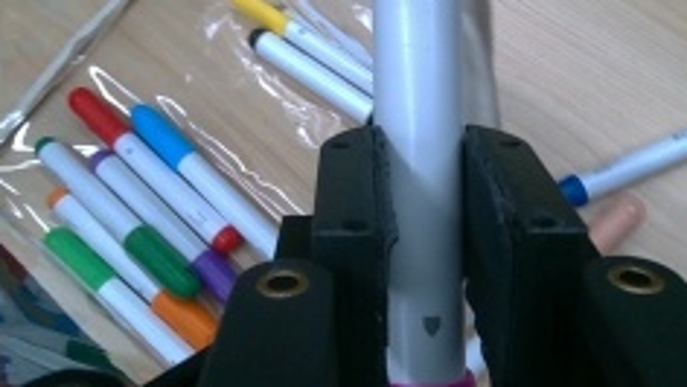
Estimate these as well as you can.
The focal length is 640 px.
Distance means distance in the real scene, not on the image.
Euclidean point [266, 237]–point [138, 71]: 13.5 cm
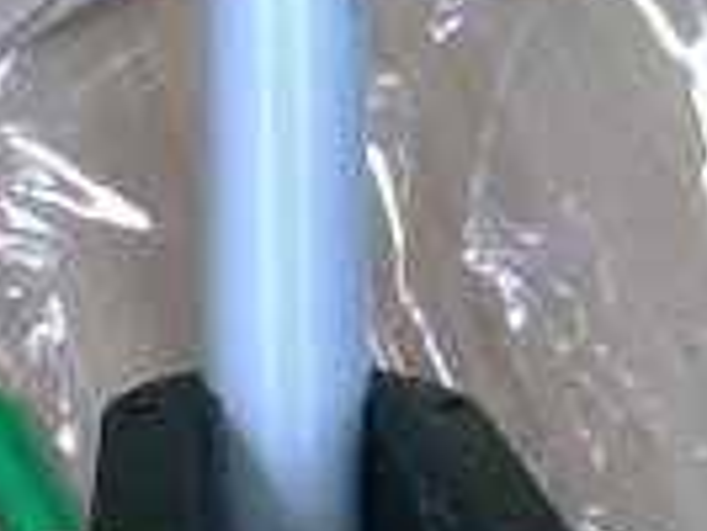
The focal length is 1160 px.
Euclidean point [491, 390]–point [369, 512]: 15.2 cm
